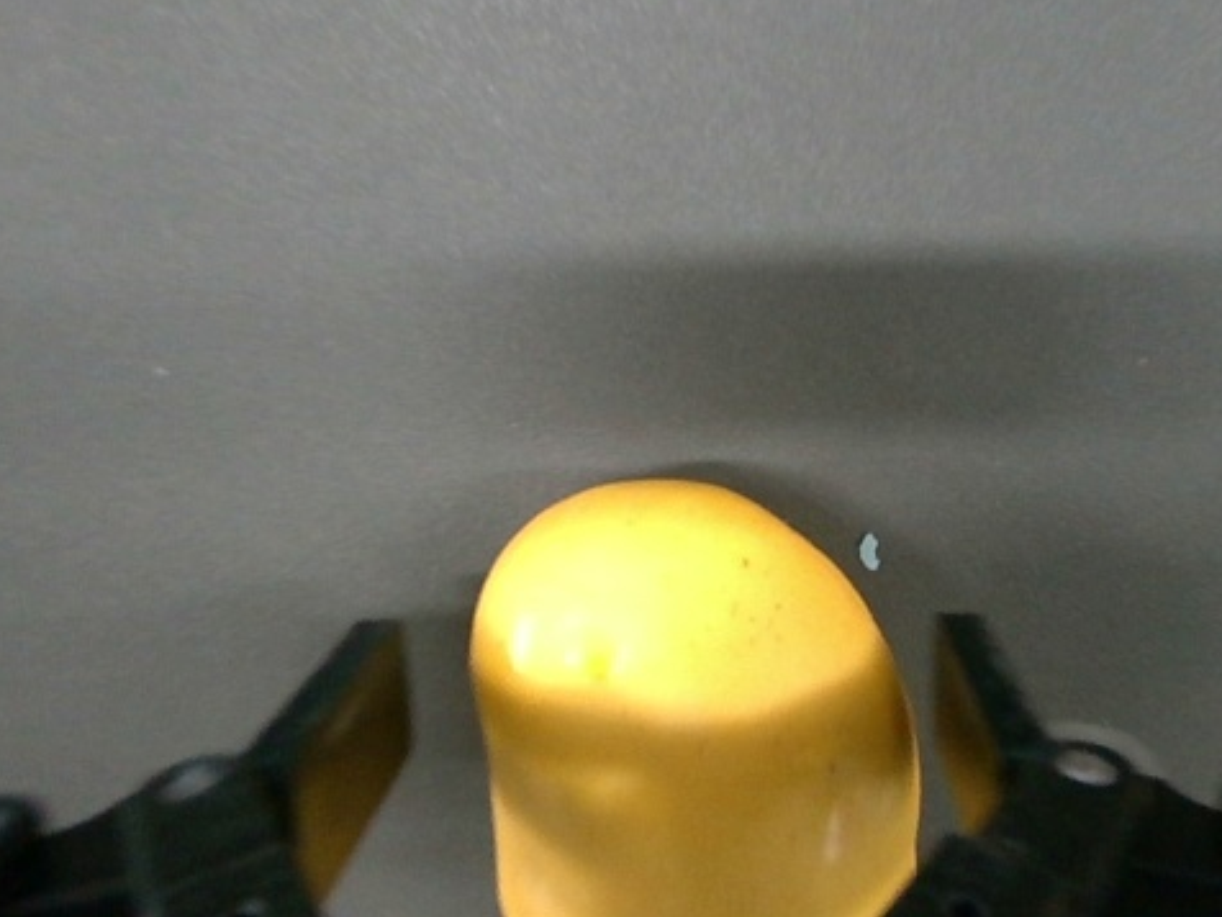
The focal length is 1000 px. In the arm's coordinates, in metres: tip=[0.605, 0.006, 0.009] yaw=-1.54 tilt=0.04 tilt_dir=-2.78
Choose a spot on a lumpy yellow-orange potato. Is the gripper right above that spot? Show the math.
Lumpy yellow-orange potato: pixel (691, 702)
Spot straight below the gripper: (674, 690)
Error right in the image ≈ 0.005 m
Error up in the image ≈ 0.018 m
Image right, in the arm's axes = (cos(yaw), sin(yaw)) = (cos(-1.54), sin(-1.54)) = (0.031, -1.000)
Image up, in the arm's axes = (-sin(yaw), cos(yaw)) = (1.000, 0.031)
Move = error right × image right + error up × image up = 0.005 × (0.031, -1.000) + 0.018 × (1.000, 0.031) = (0.018, -0.004) m
New position = tip + move = (0.605, 0.006) + (0.018, -0.004) = (0.623, 0.002) m
Length of the move = √(0.018² + (-0.004)²) = 0.018 m
Lined up (within 0.02 m)? 0.018 < 0.02, so yes
